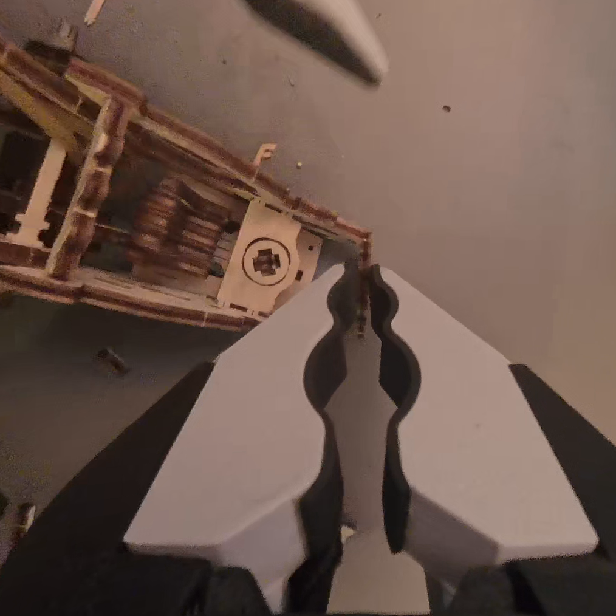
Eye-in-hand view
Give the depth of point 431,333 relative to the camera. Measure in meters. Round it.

Maybe 0.10 meters.

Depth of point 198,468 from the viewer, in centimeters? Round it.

It's 8 centimeters away.

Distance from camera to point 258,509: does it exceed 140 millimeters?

No

